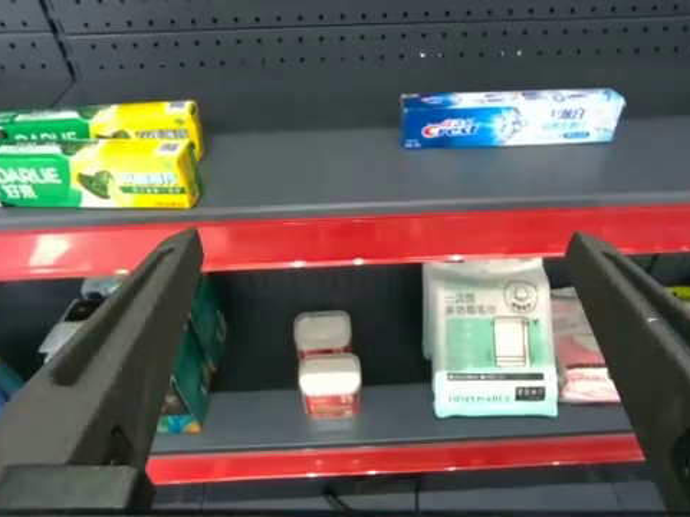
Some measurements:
### Not the pixel distance, the real one: how far is the shelf seen at <324, 165> from the spot at pixel <572, 405>?
[1] 30.1 inches [2] 44.2 inches [3] 20.6 inches
3

### What depth would a depth sensor at the camera report for the spot at pixel <319, 168>?
[1] 11.4 inches [2] 24.7 inches [3] 16.8 inches [4] 7.7 inches
3

### Give me the depth of the spot at pixel <644, 408>.
[1] 17.5 inches [2] 1.7 inches [3] 3.7 inches [4] 8.1 inches
3

### which of the spot at pixel <578, 71> and the spot at pixel <572, 405> does the camera see from farther away
[1] the spot at pixel <572, 405> [2] the spot at pixel <578, 71>
1

### How far back from the lens is the shelf seen at <324, 165>?
[1] 28.9 inches [2] 49.2 inches [3] 10.0 inches [4] 17.0 inches
4

### What's the distance from my viewpoint to the spot at pixel <39, 402>?
[1] 6.1 inches [2] 3.1 inches
2

